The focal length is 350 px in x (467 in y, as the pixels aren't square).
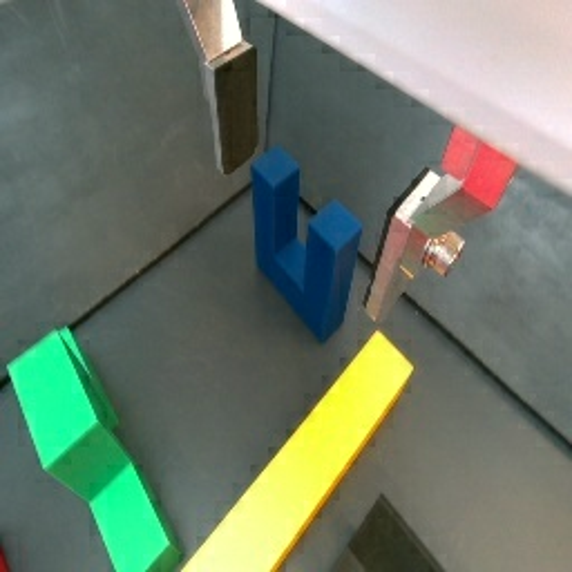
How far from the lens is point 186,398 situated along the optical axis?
0.306 m

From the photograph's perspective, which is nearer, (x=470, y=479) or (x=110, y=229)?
(x=470, y=479)

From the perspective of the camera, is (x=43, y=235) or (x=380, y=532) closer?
(x=380, y=532)

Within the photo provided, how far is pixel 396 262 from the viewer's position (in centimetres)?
11.3

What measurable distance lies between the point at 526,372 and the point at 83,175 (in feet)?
1.383

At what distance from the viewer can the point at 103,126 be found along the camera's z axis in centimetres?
33.5

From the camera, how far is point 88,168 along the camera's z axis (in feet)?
1.084

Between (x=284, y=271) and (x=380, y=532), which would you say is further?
(x=284, y=271)

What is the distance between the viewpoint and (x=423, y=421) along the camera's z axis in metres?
0.299

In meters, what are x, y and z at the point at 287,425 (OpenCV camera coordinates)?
(0.007, 0.087, 0.296)

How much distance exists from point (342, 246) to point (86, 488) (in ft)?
0.677

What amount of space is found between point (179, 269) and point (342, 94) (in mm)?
229

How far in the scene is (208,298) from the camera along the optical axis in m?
0.357

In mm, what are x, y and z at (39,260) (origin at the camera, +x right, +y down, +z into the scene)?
(-217, -19, 313)

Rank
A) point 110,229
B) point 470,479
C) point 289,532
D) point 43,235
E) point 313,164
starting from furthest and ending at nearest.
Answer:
point 313,164 → point 110,229 → point 43,235 → point 470,479 → point 289,532

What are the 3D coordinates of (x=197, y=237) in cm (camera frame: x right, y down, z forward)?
(-9.2, -4.3, 39.5)

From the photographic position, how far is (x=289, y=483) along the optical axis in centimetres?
23.9

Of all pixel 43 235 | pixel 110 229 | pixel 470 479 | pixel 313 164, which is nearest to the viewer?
pixel 470 479

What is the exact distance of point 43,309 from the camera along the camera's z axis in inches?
12.52

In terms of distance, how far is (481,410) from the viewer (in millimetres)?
304

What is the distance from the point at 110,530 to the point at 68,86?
11.22 inches

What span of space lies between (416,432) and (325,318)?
10.5cm

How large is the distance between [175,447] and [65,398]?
10.8 cm
